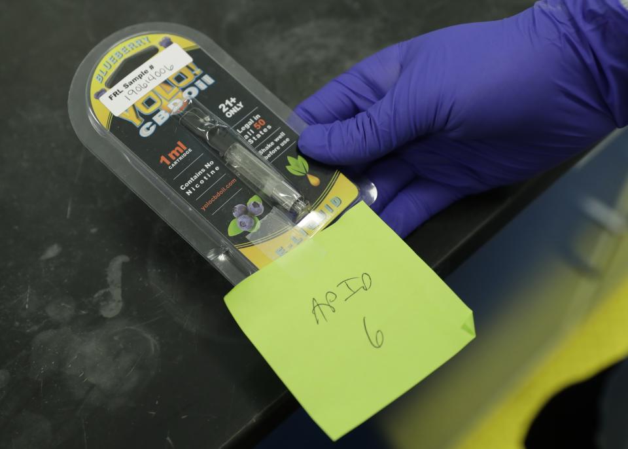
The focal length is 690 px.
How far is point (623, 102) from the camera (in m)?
0.32
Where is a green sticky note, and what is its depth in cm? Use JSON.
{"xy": [350, 321], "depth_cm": 29.0}
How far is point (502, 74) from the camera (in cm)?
31.5
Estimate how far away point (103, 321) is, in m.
0.32
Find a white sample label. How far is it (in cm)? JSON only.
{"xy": [144, 78], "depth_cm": 31.3}
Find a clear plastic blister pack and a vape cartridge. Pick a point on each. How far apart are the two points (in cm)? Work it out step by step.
Clear plastic blister pack: pixel (204, 146), depth: about 31.2 cm
Vape cartridge: pixel (241, 156), depth: about 30.8 cm
Offset across the image: about 1.8 cm
Depth offset = 31.2 - 30.8 = 0.4 cm
Straight-line distance = sqrt(offset across the image^2 + depth offset^2) = sqrt(1.8^2 + 0.4^2) = 1.8 cm
